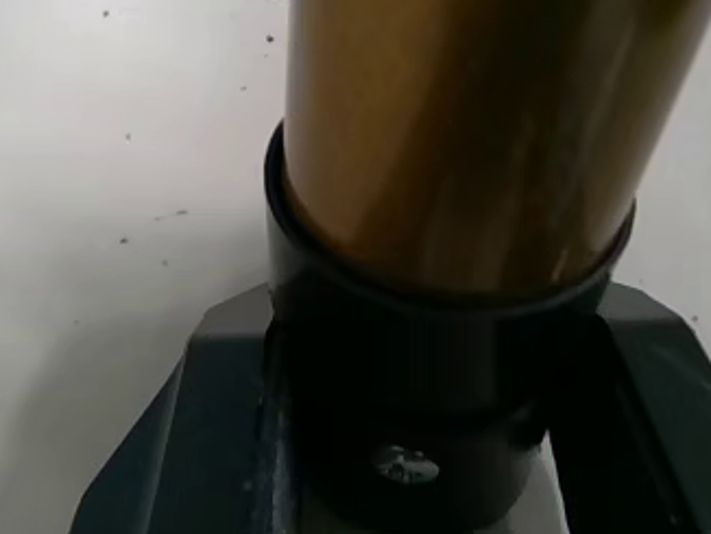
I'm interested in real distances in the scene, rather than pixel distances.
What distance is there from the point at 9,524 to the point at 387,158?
0.06 metres

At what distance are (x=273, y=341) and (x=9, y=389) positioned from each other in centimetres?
4.1

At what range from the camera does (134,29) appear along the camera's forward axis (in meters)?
0.14

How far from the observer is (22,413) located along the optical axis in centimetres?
9.9

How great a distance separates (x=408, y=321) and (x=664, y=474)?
0.02 meters

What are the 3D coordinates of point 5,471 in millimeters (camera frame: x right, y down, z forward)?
(-39, 23, 95)

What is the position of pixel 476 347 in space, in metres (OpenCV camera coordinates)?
(0.010, 0.006, 0.068)

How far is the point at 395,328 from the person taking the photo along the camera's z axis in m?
0.07

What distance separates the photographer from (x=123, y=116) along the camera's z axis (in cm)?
12.5

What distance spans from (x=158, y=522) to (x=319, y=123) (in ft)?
0.10

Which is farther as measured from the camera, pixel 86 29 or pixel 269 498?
pixel 86 29

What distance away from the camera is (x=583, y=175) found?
0.06 metres

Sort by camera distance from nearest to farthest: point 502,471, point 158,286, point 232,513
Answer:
1. point 232,513
2. point 502,471
3. point 158,286

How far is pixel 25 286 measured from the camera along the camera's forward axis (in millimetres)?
108

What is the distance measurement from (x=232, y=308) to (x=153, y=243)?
3.7 centimetres

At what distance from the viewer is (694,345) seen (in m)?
0.07

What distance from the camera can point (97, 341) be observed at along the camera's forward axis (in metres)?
0.10

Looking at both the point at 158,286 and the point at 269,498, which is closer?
the point at 269,498

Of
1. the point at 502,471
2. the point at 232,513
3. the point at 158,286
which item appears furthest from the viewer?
the point at 158,286

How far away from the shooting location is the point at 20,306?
4.17 inches

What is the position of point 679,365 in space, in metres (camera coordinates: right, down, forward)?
(0.027, 0.008, 0.072)
